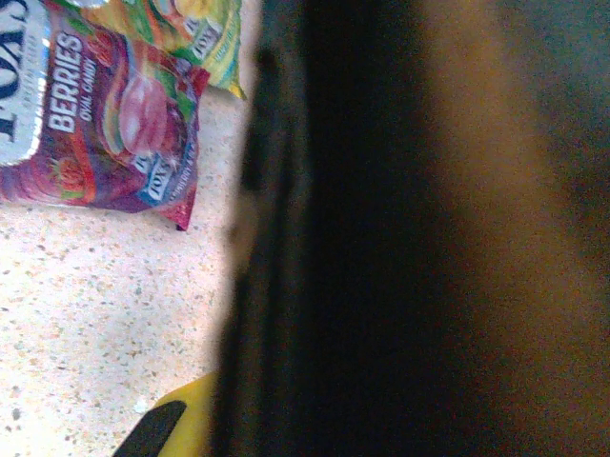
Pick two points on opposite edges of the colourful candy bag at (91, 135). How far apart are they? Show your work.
Real size ≈ 10.4 cm
Endpoints: (81, 205), (108, 31)
Apparent size = √((108 − 81)² + (205 − 31)²) = 176 px
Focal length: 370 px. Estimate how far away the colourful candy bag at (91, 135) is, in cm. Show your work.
Distance from the camera = focal length × real size ÷ apparent size = 370 × 10.4 ÷ 176 = 21.9 cm
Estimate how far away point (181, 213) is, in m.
0.255
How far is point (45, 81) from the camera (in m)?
0.186
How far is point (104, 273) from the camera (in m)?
0.229
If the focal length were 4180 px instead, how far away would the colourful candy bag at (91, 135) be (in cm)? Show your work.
Distance from the camera = focal length × real size ÷ apparent size = 4180 × 10.4 ÷ 176 = 247.0 cm
